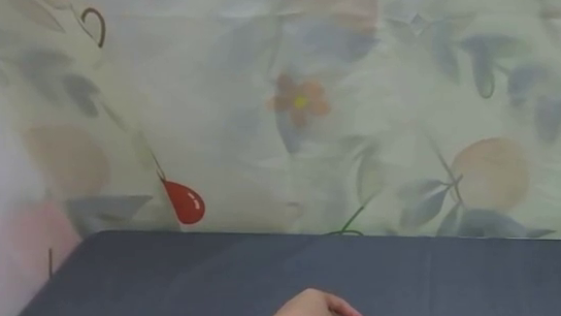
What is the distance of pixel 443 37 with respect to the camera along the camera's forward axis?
21.33 inches

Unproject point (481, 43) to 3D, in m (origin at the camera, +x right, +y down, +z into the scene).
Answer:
(0.213, -0.137, 0.539)

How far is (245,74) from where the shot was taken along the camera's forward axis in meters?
0.623

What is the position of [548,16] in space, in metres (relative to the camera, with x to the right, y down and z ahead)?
(0.271, -0.164, 0.506)

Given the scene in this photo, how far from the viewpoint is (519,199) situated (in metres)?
0.619

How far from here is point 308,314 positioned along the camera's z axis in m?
0.459

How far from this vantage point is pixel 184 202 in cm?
73.4

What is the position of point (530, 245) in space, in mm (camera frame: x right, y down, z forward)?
(329, 125, 624)

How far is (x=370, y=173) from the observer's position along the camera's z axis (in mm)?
672

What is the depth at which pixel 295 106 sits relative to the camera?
0.640m

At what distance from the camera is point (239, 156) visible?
686 mm

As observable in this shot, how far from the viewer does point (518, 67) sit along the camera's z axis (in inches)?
21.54
